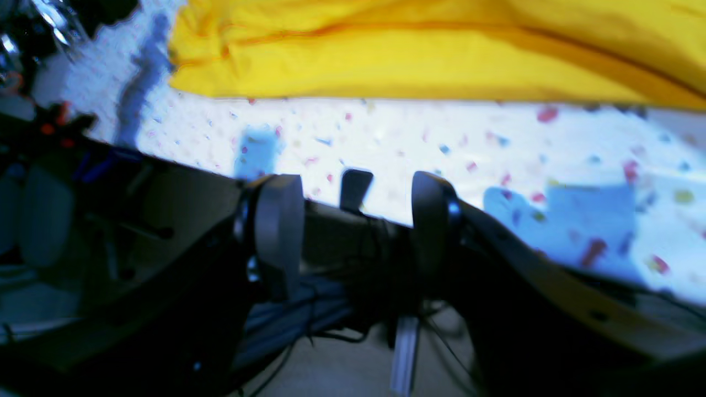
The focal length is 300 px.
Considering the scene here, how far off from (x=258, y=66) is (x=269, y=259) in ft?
1.077

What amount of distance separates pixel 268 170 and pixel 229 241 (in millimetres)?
279

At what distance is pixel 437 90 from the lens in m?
0.260

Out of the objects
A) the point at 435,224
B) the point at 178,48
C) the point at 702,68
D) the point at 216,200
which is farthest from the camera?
the point at 216,200

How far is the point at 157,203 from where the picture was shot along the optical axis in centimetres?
168.1

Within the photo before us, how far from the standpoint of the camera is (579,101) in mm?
211

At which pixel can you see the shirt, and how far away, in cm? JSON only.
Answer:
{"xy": [413, 61], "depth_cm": 26.9}

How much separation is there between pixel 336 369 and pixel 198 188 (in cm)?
110.1

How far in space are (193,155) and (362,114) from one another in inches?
9.92

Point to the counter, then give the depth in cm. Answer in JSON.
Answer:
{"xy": [386, 132], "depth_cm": 28.8}

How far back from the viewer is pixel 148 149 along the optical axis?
0.464 meters

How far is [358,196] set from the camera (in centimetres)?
29.4

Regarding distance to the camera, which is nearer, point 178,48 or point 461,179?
point 461,179

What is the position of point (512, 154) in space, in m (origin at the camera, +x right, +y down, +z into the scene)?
(0.123, -0.034, 0.234)

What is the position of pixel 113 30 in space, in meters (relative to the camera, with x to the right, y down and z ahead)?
(-0.447, -0.315, 0.557)

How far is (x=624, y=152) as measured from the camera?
201 millimetres

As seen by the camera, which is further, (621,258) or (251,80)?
(251,80)

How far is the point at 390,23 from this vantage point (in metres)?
0.285

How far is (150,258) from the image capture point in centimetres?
164.2
